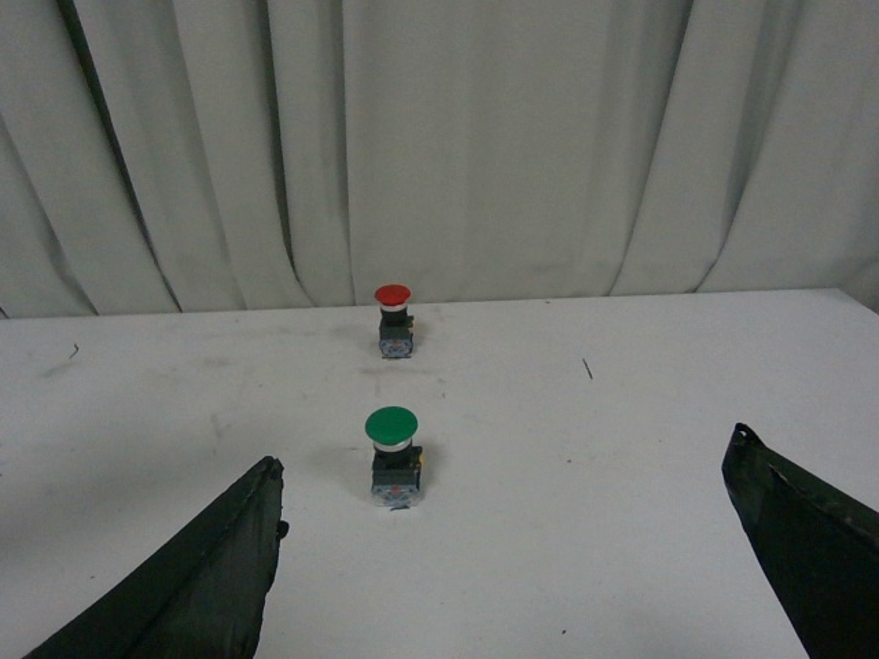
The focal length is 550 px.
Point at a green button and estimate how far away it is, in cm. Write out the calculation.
Pixel: (392, 426)
Opposite edges: (366, 426), (416, 426)
Size in the image = 416 - 366 = 50 px
Actual size ≈ 3.6 cm
Distance = focal length × actual size / size in the image = 550 × 3.6 / 50 = 39.6 cm
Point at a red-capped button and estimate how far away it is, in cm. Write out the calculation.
Pixel: (394, 294)
Opposite edges: (375, 295), (409, 295)
Size in the image = 409 - 375 = 34 px
Actual size ≈ 3.6 cm
Distance = focal length × actual size / size in the image = 550 × 3.6 / 34 = 58.2 cm
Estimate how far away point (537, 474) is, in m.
0.452
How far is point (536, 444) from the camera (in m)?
0.483
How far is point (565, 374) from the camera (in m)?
0.571
